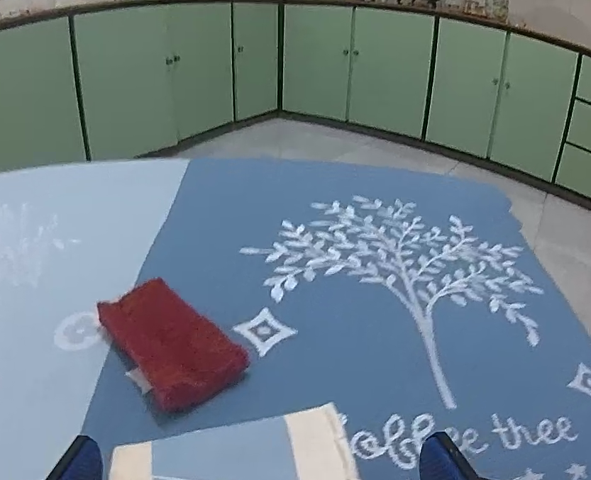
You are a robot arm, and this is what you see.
Check whether the distance from the camera to the spot at pixel (328, 2) is below 1.3 metres.
no
What's the 3D distance the spot at pixel (328, 2) to the spot at pixel (382, 140) in metres? Digits only.
0.84
i need the depth for the spot at pixel (560, 389)
In metres, please. Digits only.
0.19
Less than 2.5 metres from the camera: is that where the spot at pixel (506, 0) is?
yes
Is the spot at pixel (501, 7) more than 3 metres from where the picture was taken?
no
